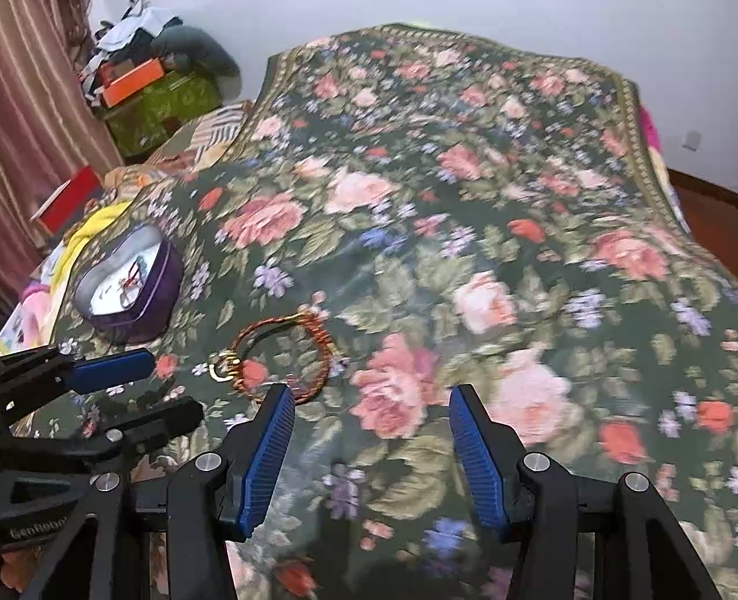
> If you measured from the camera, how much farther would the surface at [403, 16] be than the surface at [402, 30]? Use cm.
The surface at [403, 16] is farther by 44 centimeters.
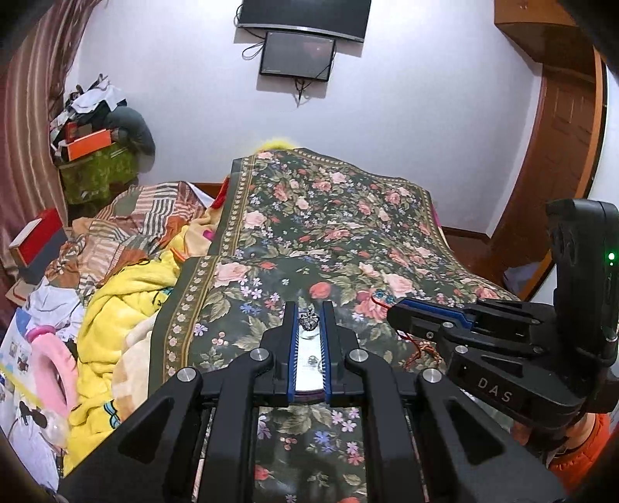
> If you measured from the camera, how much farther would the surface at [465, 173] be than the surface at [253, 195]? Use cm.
The surface at [465, 173] is farther by 97 centimeters.
